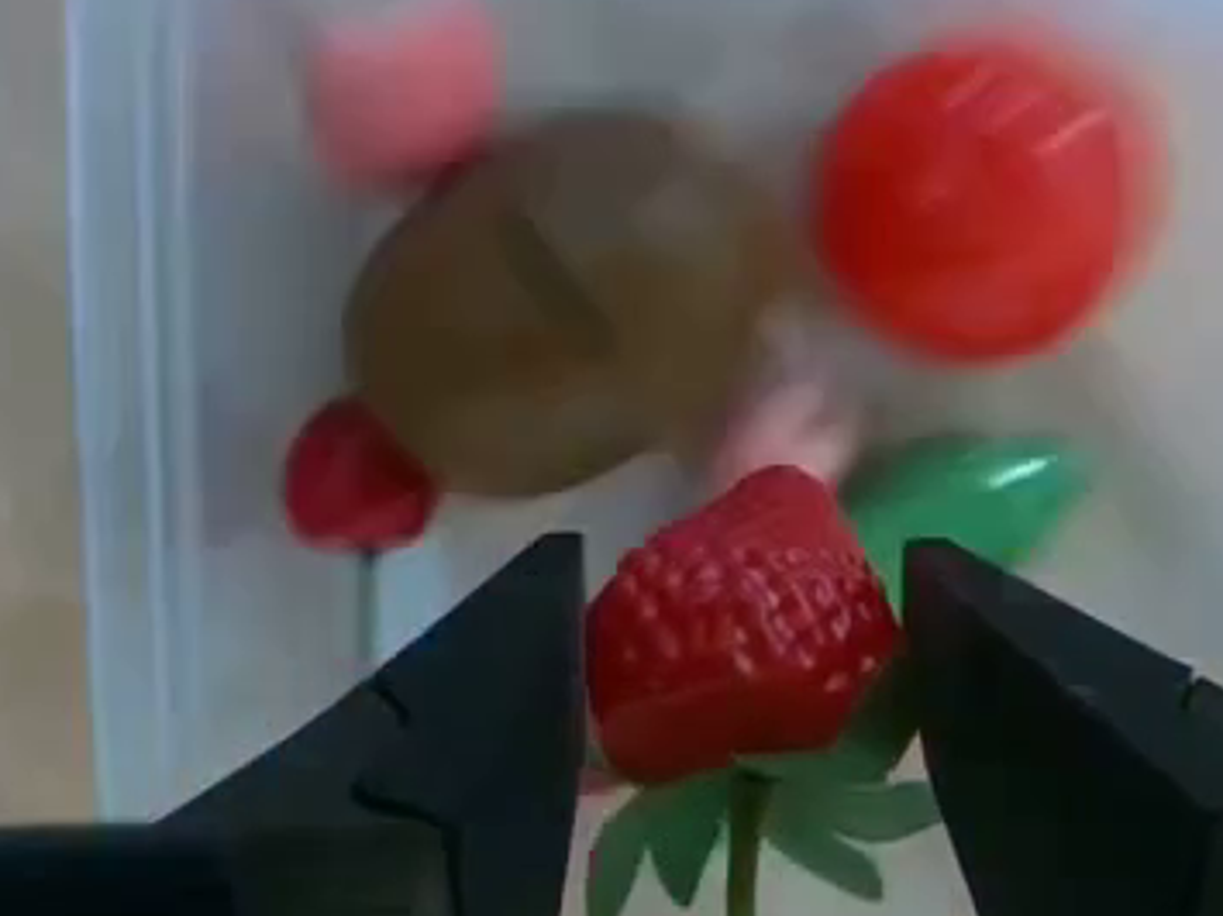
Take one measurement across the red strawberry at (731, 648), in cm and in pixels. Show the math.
Real span ≈ 2.3 cm
Endpoints: (667, 528), (785, 749)
Span in pixels = √((785 − 667)² + (749 − 528)²) = 251 px
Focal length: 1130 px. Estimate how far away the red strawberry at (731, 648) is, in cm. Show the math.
Distance = focal length × real span ÷ span in pixels = 1130 × 2.3 ÷ 251 = 10.4 cm
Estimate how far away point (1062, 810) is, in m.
0.076
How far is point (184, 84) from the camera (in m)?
0.184
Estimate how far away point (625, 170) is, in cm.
19.4
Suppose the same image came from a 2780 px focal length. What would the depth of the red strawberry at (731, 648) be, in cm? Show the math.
Distance = focal length × real span ÷ span in pixels = 2780 × 2.3 ÷ 251 = 25.5 cm
